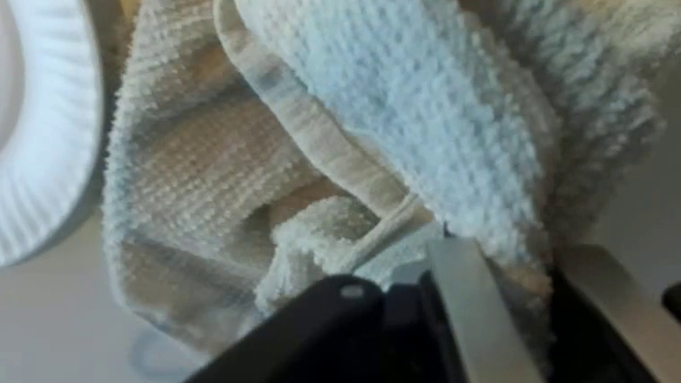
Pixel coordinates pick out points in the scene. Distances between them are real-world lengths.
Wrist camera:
Q: distance between the spot at (50, 310) and the spot at (440, 39)?
Answer: 28.0 centimetres.
In this image, which is closer: the spot at (437, 40) or the spot at (50, 208)?
Answer: The spot at (437, 40).
What depth does the camera see the spot at (502, 82) at?
Answer: 12.1 centimetres.
What is the distance between the camera and the spot at (67, 59)?
Answer: 24.8 centimetres.
